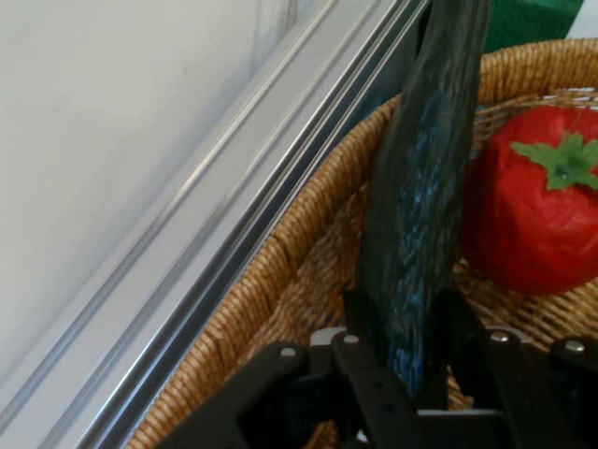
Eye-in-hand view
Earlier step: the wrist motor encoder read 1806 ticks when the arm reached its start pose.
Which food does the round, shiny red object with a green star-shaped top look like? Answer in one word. Tomato
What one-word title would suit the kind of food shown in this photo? Vegetables
How much distance lies between the spot at pixel 525,305 and the red tomato-like toy near 537,215, point to point? 66mm
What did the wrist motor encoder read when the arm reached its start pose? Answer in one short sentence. The wrist motor encoder read 1806 ticks.
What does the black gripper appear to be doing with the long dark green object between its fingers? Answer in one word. Grasping
What is the true 3D distance from the spot at pixel 494,225 to the spot at pixel 55,283? 265mm
